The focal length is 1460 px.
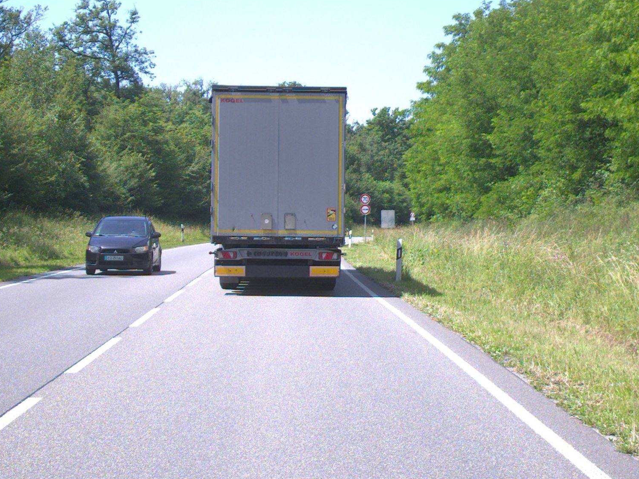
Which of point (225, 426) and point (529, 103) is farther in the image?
point (529, 103)

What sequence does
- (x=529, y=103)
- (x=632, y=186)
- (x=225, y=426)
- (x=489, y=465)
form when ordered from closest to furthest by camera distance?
(x=489, y=465) < (x=225, y=426) < (x=632, y=186) < (x=529, y=103)

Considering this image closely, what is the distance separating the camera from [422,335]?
18.8 meters

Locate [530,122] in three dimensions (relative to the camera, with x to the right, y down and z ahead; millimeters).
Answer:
(7837, -4330, 54509)

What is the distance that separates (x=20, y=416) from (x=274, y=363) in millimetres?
4387

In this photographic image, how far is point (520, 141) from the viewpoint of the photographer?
56493mm

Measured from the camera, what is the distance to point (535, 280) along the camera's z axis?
2618 centimetres

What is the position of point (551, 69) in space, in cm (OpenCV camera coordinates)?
(776, -566, 4914)

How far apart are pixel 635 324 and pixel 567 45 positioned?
31660mm

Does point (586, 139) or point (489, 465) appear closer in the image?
point (489, 465)

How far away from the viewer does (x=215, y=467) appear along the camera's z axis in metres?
8.85

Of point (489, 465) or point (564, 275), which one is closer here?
point (489, 465)

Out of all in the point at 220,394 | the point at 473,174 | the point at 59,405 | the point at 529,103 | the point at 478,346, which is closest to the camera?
the point at 59,405

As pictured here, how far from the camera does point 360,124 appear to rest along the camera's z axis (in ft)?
88.7

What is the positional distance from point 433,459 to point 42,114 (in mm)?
65132

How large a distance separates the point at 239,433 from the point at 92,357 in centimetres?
542

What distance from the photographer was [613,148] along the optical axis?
150 feet

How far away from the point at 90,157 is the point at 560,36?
35.0m

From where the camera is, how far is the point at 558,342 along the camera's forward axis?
697 inches

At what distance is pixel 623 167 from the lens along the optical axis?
4308 cm

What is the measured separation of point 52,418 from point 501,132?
50.3m

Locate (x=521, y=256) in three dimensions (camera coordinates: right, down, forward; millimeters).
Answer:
(4205, 342, 30507)

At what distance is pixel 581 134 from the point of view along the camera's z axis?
4575 cm
